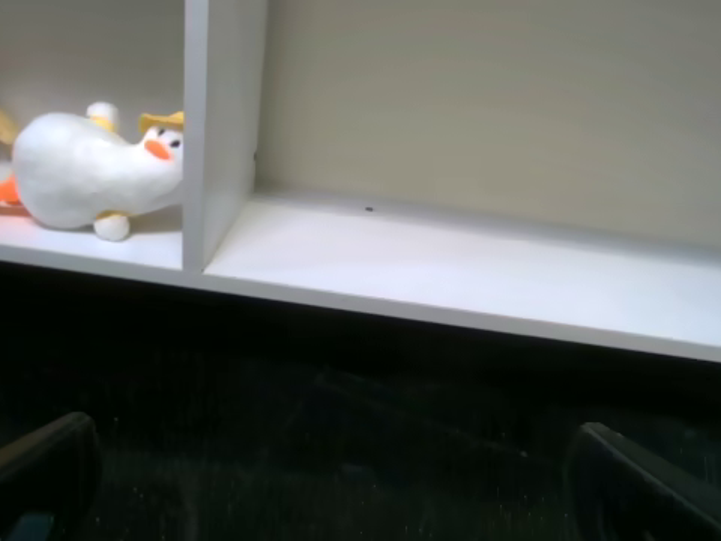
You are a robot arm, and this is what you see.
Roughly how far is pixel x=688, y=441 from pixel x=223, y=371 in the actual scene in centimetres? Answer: The direct distance between pixel x=688, y=441 and pixel x=223, y=371 works out to 34.9 cm.
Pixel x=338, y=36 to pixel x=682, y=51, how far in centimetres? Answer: In the real scene, pixel x=338, y=36 and pixel x=682, y=51 are separated by 29.6 cm, point to point.
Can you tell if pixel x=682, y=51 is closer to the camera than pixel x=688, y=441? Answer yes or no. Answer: no
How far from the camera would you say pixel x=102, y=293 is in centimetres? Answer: As far as I can tell, pixel x=102, y=293 is 43.4 cm from the camera.
